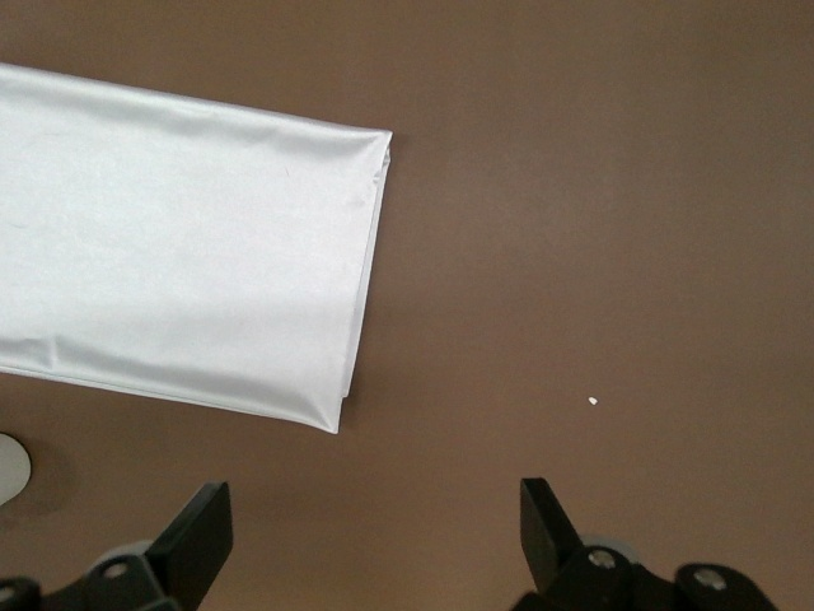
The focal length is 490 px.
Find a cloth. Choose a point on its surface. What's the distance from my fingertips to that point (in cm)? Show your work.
Where the fingertips would meet: at (377, 486), depth ≈ 16.4 cm
Cloth: at (187, 238), depth ≈ 56.7 cm
Ahead = object depth − fingertip depth = 56.7 − 16.4 = 40.3 cm
Right of the fingertips ≈ -24.6 cm
Down from the fingertips ≈ -13.9 cm
Straight-line distance = √(ahead² + right² + down²) = √(40.3² + (-24.6)² + (-13.9)²) = 49.2 cm
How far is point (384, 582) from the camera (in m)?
0.61
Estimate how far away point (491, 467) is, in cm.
59.5
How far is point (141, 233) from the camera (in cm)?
56.6
